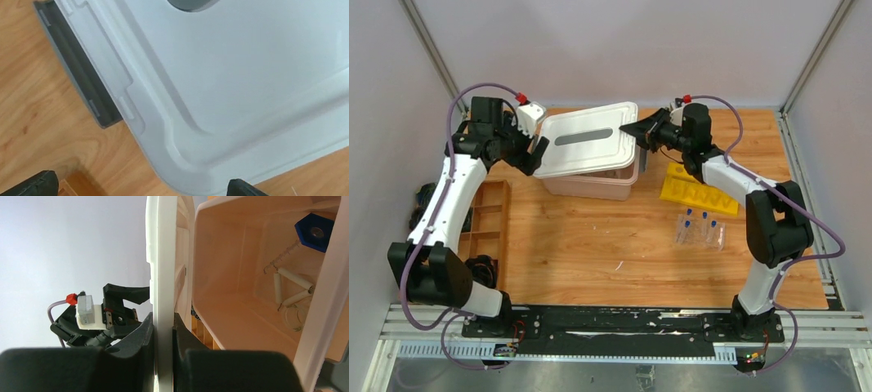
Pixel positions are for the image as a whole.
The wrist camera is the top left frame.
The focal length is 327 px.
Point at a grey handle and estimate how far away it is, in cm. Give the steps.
Location: (77, 63)
Endpoints: (40, 0), (112, 125)
Apparent span = sqrt((112 - 40)^2 + (125 - 0)^2) = 144 px
Real span ≈ 10.4 cm
Distance = focal length * real span / apparent span = 327 * 10.4 / 144 = 23.6 cm
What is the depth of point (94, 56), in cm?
20.6
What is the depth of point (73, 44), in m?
0.229
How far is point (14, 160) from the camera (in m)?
0.385
